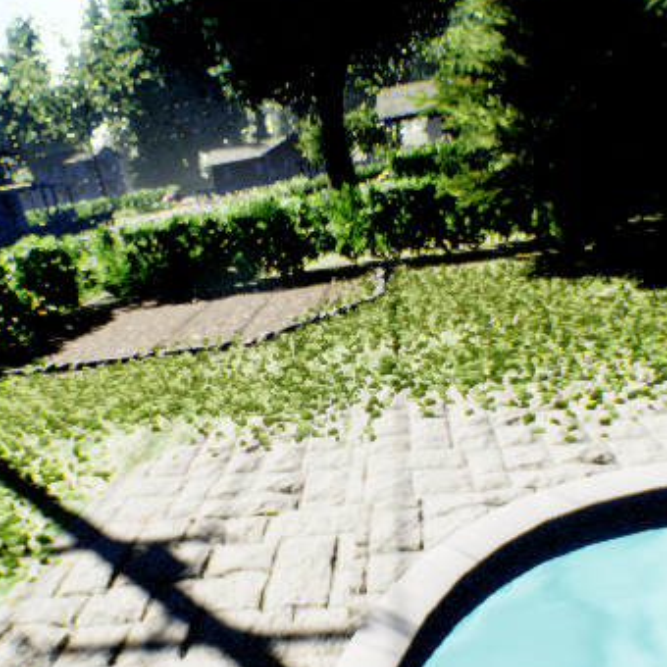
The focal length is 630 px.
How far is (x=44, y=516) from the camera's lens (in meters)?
5.43

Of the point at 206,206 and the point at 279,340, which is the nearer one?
the point at 279,340

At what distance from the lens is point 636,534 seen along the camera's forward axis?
14.7 feet

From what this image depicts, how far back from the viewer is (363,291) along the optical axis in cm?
1233

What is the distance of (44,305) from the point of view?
14.0 m

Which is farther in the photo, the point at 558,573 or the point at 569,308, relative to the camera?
the point at 569,308

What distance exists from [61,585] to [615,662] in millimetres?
4254

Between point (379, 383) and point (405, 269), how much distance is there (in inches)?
277

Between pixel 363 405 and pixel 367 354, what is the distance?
6.30 feet

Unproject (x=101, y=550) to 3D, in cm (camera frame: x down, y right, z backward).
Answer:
(170, -181, -476)

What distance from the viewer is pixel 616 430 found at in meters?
5.30

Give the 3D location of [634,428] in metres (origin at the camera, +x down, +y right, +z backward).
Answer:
(0.82, 2.55, -5.28)

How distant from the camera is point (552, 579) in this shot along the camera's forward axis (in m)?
4.40

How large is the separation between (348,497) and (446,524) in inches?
35.2

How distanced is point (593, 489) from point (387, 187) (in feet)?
35.5

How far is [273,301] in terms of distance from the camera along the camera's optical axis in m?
13.0

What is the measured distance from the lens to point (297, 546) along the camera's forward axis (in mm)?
4391

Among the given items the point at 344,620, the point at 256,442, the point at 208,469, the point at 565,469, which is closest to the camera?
the point at 344,620

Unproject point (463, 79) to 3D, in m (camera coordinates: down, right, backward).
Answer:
(-4.90, 2.55, -12.69)

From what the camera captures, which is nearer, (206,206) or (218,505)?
(218,505)

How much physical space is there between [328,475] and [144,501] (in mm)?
1648

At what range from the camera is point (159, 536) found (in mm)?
4817

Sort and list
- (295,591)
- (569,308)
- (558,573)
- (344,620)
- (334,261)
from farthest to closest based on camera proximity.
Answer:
(334,261), (569,308), (558,573), (295,591), (344,620)
